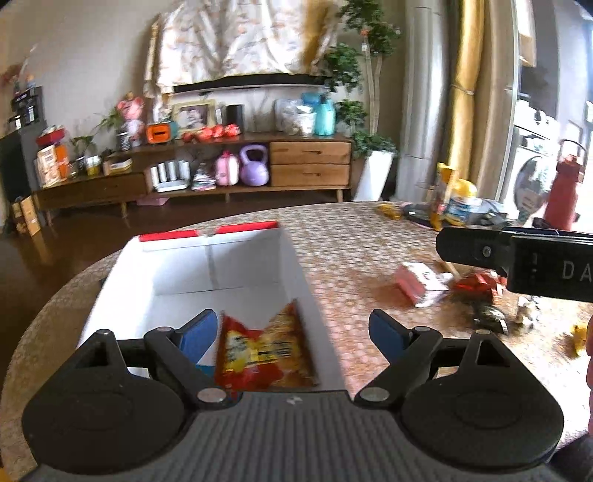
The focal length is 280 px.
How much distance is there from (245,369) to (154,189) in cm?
177.1

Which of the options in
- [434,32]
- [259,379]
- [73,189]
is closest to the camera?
[259,379]

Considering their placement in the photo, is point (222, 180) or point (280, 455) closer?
point (280, 455)

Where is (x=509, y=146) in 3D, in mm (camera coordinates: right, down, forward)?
(1264, -593, 1180)

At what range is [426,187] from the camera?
1.65m

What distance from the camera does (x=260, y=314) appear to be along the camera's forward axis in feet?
1.18

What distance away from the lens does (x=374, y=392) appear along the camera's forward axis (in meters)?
0.06

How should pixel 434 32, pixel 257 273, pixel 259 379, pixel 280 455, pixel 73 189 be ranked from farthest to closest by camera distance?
pixel 73 189 → pixel 434 32 → pixel 257 273 → pixel 259 379 → pixel 280 455

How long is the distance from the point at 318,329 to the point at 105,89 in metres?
2.23

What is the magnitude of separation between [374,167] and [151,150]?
4.614ft

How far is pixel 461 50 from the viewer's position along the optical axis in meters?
1.07

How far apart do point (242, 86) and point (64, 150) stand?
152.9 cm

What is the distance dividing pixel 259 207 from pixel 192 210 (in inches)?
17.42

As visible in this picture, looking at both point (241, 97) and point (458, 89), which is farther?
point (241, 97)

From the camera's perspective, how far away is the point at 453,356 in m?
0.08

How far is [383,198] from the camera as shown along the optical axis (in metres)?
1.87

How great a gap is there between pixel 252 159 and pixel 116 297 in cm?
151.6

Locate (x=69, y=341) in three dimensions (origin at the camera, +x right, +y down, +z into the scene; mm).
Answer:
(-320, 134, 283)

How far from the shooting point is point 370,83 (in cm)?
149.7

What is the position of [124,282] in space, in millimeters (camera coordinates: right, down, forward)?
(-199, 41, 281)

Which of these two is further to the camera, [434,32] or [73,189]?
[73,189]

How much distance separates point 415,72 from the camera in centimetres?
133.3

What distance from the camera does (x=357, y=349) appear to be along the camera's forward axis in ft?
1.03
